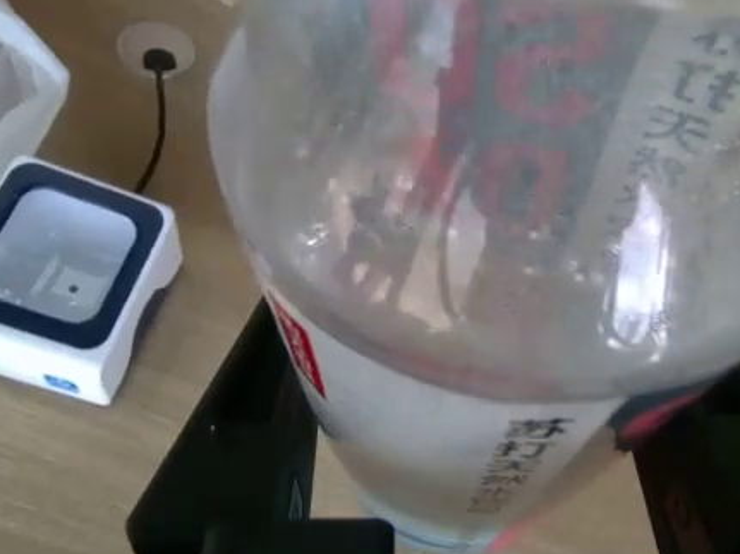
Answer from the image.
Input: Estimate the distance between the camera and point <52, 326>. Report lengths in cm.
Output: 27.9 centimetres
Input: Which sits in front relative to the camera, point <48, 397> or point <31, 313>?
Output: Point <31, 313>
Input: How far is point <6, 328> from me, looking through this camera? Report lengths in cm.
Output: 27.6 centimetres
Input: I need to know if point <100, 69> is closer than 20 centimetres to the camera. Write 1 for yes and 0 for no.
Output: 0
Input: What is the depth value of point <83, 290>? Report lengths in cm.
Output: 28.4 centimetres
Input: Give an estimate of the distance between point <81, 460> and point <48, 397>. Report lengths in cm.
Output: 4.3 centimetres
